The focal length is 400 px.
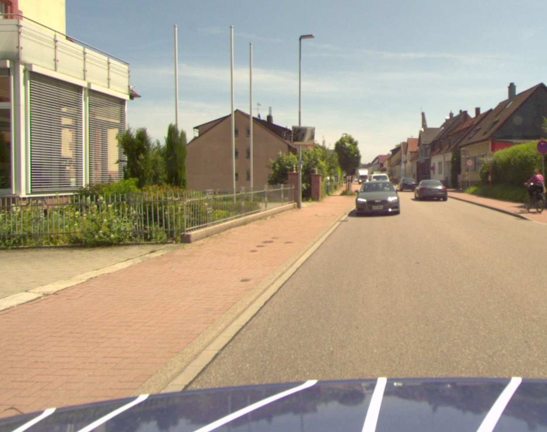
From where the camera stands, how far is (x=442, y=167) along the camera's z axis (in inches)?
1933

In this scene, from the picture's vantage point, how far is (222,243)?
10407mm

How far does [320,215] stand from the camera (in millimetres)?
16783

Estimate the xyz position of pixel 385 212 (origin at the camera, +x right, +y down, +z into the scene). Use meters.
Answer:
(4.48, -0.09, 15.31)

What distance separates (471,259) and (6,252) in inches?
404

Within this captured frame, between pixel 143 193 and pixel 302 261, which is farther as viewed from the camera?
pixel 143 193

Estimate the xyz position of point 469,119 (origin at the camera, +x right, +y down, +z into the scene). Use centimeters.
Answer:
(2889, -1417, 5296)

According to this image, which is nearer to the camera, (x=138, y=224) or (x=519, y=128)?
(x=138, y=224)

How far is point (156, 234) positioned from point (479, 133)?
1368 inches

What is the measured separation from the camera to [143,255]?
9490mm

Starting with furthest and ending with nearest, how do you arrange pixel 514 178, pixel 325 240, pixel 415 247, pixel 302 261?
1. pixel 514 178
2. pixel 325 240
3. pixel 415 247
4. pixel 302 261

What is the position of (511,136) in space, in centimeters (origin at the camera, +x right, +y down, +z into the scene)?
(2039, -675, 2994)

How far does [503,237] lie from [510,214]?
5765 millimetres

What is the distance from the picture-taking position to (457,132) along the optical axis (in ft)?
143

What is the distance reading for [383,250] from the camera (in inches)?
345

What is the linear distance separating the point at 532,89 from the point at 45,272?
36.7m

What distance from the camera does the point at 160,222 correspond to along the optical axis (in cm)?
1082

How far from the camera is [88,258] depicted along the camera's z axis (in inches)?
380

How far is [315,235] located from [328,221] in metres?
3.15

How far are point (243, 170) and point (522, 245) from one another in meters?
46.7

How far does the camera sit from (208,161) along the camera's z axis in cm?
5444

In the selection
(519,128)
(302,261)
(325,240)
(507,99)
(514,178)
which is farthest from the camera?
(507,99)

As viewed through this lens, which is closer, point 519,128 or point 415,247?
point 415,247
